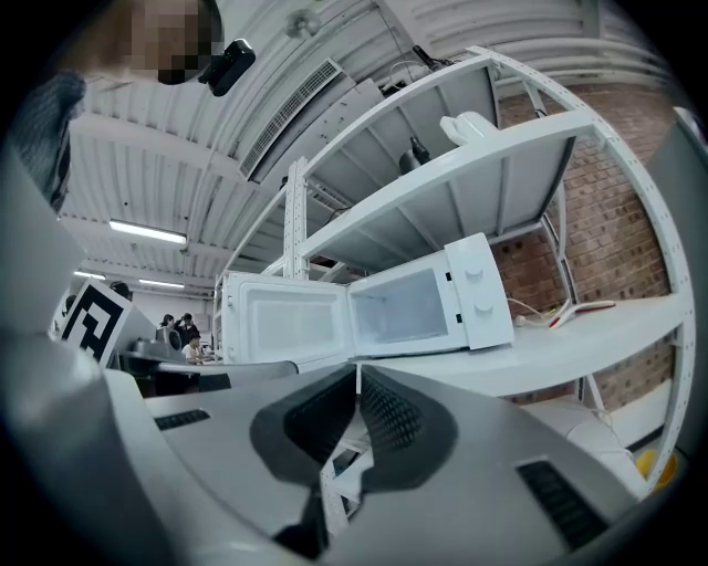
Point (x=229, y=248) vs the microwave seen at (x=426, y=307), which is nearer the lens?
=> The microwave seen at (x=426, y=307)
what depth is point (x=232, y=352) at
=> About 27.3 cm
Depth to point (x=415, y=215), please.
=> About 49.0 cm
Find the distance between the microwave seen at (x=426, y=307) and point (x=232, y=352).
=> About 65.4 cm
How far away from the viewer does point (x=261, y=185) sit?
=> About 139.2 cm
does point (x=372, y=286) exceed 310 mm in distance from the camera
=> Yes
